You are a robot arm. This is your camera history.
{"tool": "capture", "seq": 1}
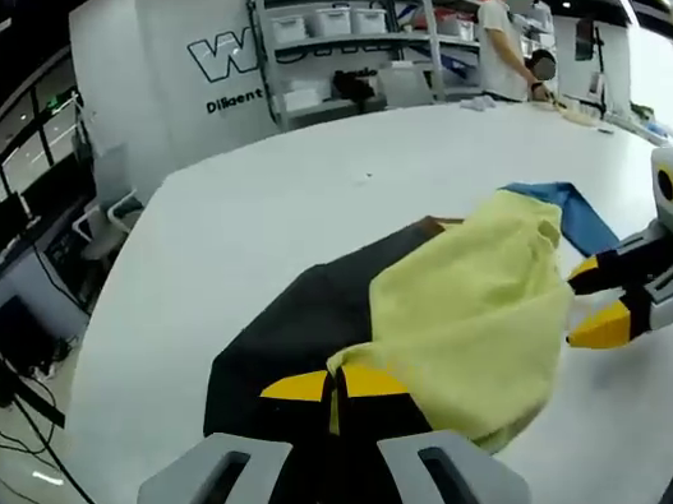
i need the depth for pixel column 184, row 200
20.7 inches
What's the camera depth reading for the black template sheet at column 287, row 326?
8.2 inches
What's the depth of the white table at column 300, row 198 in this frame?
16.4 inches
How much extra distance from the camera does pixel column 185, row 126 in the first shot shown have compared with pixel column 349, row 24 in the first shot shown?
15.9 inches
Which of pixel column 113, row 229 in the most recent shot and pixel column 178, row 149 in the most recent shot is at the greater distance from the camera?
Pixel column 178, row 149 in the most recent shot
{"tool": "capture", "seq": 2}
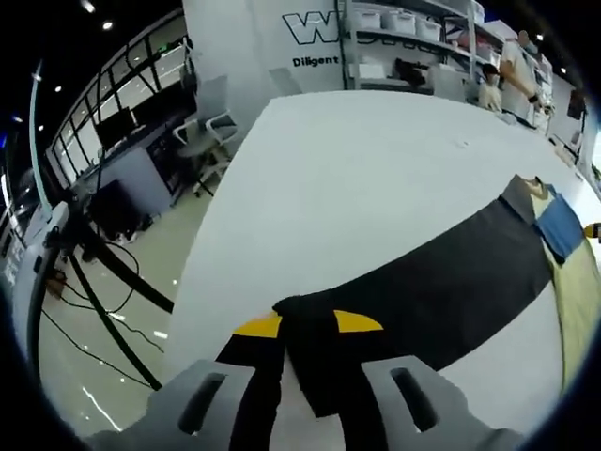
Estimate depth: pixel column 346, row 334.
3.2 inches
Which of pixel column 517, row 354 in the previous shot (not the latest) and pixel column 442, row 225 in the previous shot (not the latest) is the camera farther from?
Pixel column 442, row 225 in the previous shot (not the latest)
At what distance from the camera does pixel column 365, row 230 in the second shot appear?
7.3 inches
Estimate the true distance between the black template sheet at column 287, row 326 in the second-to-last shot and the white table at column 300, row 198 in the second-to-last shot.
9.9 inches
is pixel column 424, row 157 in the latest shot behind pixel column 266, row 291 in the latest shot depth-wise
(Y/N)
Y
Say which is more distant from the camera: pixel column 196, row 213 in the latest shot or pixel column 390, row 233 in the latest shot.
Pixel column 196, row 213 in the latest shot
